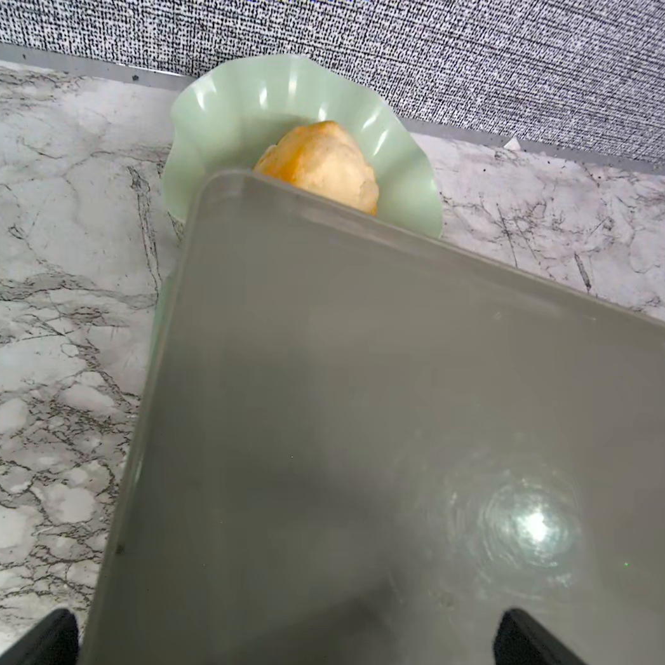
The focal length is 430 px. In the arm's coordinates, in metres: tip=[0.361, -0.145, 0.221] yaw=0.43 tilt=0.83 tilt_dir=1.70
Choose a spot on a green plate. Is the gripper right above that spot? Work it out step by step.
Green plate: at (256, 96)
Going straight down, the gripper lands at: (260, 614)
Error right in the image ≈ 0.031 m
Error up in the image ≈ 0.331 m
Image right, in the arm's axes = (cos(yaw), sin(yaw)) = (cos(0.43), sin(0.43)) = (0.909, 0.417)
Image up, in the arm's axes = (-sin(yaw), cos(yaw)) = (-0.417, 0.909)
Move = error right × image right + error up × image up = 0.031 × (0.909, 0.417) + 0.331 × (-0.417, 0.909) = (-0.110, 0.314) m
Goal = tip + move = (0.361, -0.145) + (-0.110, 0.314) = (0.251, 0.169) m
Distance to move = √((-0.110)² + 0.314²) = 0.333 m
Lined up (within 0.02 m)? 0.333 ≥ 0.02, so no
